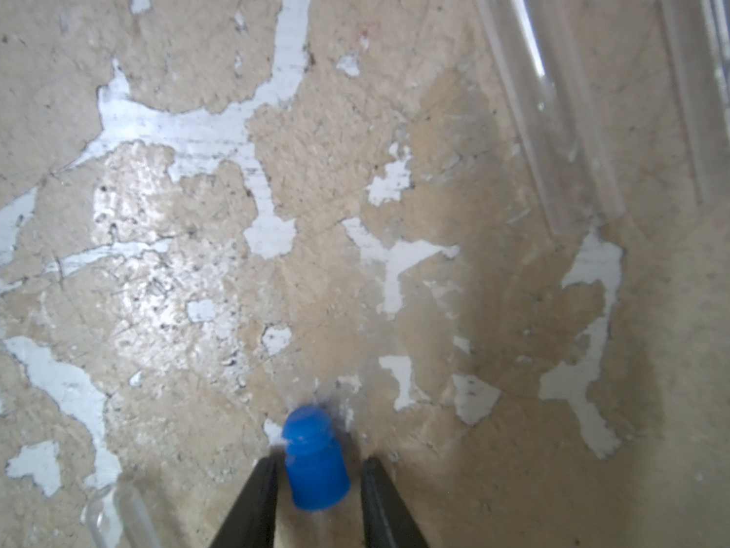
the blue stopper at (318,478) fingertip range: 1.1 cm
